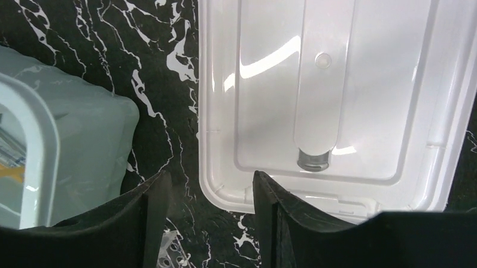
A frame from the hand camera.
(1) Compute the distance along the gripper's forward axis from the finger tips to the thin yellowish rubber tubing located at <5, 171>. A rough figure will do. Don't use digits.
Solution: one hundred fourteen millimetres
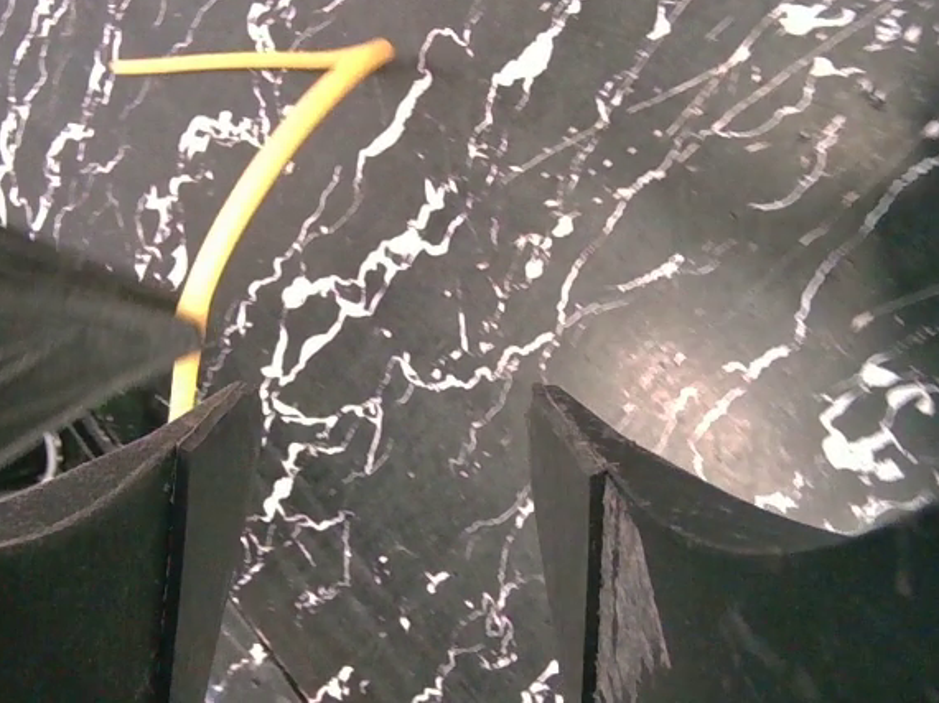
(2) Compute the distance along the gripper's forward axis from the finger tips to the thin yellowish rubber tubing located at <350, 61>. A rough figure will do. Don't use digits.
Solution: two hundred sixteen millimetres
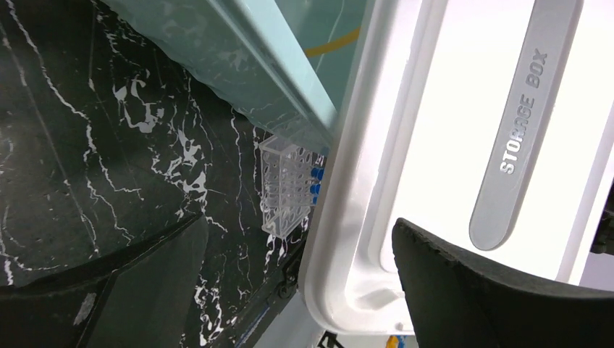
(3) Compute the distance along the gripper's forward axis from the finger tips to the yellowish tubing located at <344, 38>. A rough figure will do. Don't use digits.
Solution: two hundred fifty-two millimetres
